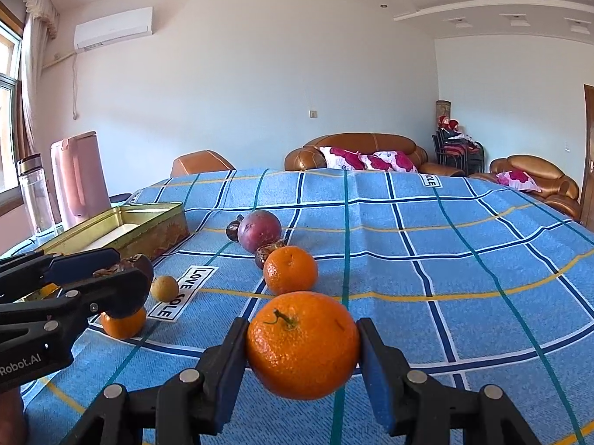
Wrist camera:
Told to pick the object farther left in the photo, which should the robot choose: the small orange at (303, 343) or the small yellow fruit at (165, 288)?
Answer:
the small yellow fruit
Which way should a wrist camera swing, left or right, to re-center its view from the pink kettle at (80, 183) to the small orange at (303, 343)?
Answer:
right
If the pink kettle at (80, 183) were put where the small orange at (303, 343) is and the small orange at (303, 343) where the pink kettle at (80, 183) is, would the small orange at (303, 343) be moving toward the camera?
Answer:
no
Which of the pink kettle at (80, 183) or the small orange at (303, 343) survives longer if the picture is cropped upward from its bottom?
Answer:
the pink kettle
Suppose a sound pulse were emitted from the camera. Which would it hit later, the small orange at (303, 343) or the small yellow fruit at (165, 288)?
Answer:
the small yellow fruit
On which side should I place a label so it stays clear of the small yellow fruit at (165, 288), left or right?
Answer:
right
